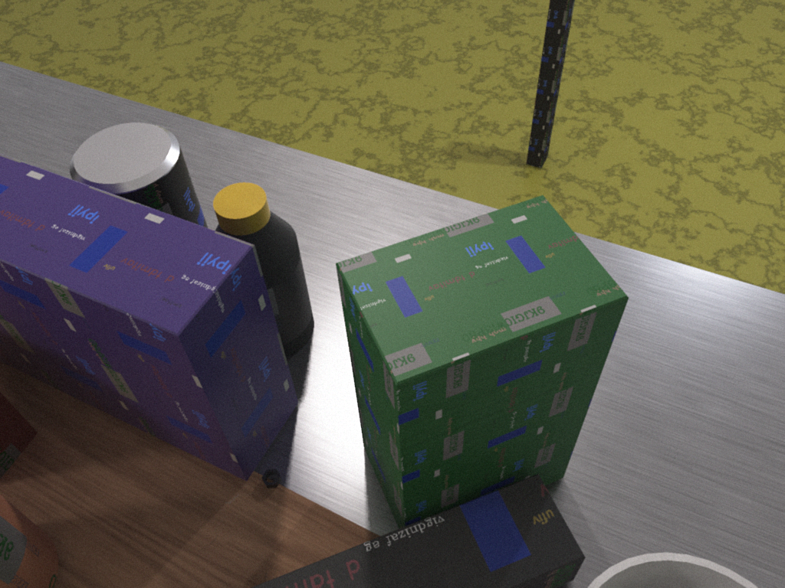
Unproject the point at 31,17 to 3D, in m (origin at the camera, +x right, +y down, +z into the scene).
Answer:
(-1.364, -1.046, 2.591)

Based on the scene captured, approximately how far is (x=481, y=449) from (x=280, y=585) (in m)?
0.117

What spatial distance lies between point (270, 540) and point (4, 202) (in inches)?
8.98

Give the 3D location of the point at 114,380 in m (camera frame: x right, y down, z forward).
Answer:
(-0.153, 0.048, 0.379)

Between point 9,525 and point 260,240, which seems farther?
point 260,240

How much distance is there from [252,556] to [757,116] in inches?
84.54

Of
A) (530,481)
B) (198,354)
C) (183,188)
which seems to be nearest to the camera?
(198,354)

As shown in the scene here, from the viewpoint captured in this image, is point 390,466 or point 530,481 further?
point 530,481

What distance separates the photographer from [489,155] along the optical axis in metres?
1.984

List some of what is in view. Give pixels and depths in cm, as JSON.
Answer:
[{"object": "box", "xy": [476, 354], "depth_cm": 25.8}]

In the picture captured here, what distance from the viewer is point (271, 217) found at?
0.401 metres

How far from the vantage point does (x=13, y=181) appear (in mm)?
360

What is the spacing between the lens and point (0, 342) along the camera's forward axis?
0.432 meters

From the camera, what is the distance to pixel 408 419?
0.273 metres

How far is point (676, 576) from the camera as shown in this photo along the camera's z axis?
279mm

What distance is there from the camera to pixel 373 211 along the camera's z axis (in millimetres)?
551

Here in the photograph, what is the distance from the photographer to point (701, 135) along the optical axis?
200.6cm

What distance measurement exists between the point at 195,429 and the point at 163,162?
15.9cm
